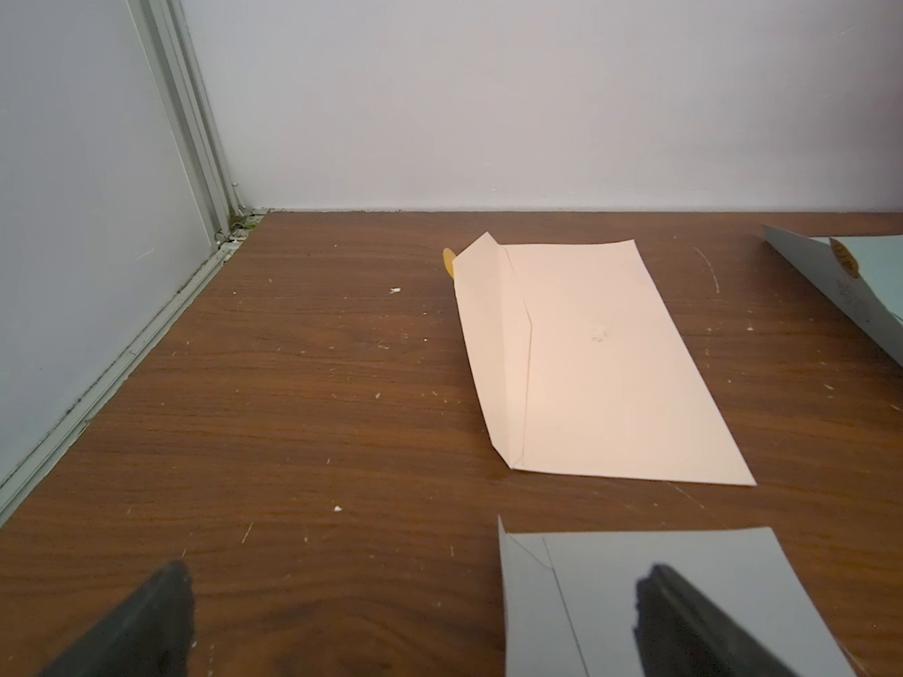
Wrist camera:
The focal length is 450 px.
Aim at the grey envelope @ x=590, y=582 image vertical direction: down
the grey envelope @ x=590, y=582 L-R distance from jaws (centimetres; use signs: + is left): -7
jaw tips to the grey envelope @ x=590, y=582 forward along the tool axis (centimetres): 6
